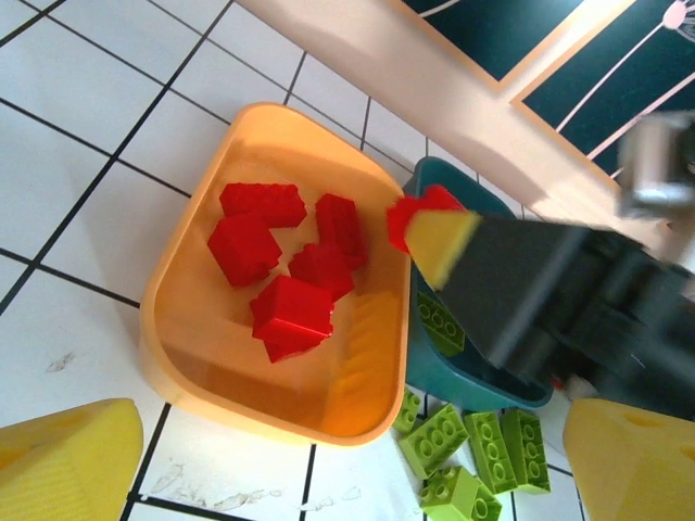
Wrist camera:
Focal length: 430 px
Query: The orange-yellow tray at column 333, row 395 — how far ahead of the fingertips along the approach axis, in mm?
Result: ~165 mm
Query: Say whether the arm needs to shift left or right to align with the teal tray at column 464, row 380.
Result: right
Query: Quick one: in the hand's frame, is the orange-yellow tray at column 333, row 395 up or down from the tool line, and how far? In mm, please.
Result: down: 150 mm
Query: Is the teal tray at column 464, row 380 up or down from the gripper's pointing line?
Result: down
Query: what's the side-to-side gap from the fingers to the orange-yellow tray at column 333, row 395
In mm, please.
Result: left: 11 mm
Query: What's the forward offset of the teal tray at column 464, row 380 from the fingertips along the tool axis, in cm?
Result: ~17.1 cm
